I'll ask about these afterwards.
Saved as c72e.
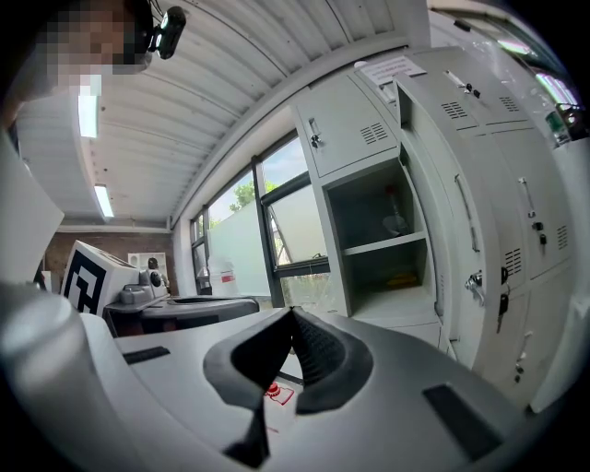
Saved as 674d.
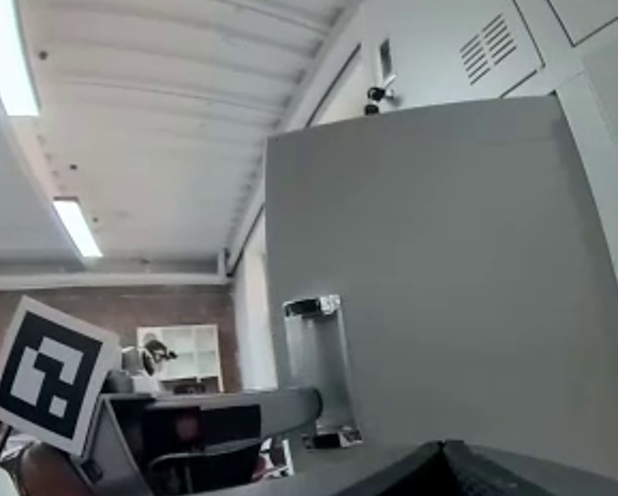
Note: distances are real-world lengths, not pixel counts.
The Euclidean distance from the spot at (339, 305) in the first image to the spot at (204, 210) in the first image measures 2.92 meters.
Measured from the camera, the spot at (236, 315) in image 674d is 4.18 meters away.
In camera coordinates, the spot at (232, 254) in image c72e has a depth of 1.91 meters.
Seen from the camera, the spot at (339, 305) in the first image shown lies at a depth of 0.37 meters.
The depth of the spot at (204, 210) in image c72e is 2.44 meters.
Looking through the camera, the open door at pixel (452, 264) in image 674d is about 0.18 meters away.
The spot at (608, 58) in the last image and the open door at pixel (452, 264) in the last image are 0.21 meters apart.
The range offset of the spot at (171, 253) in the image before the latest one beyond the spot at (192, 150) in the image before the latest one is 1.36 meters.
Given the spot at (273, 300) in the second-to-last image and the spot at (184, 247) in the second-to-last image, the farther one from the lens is the spot at (184, 247) in the second-to-last image.
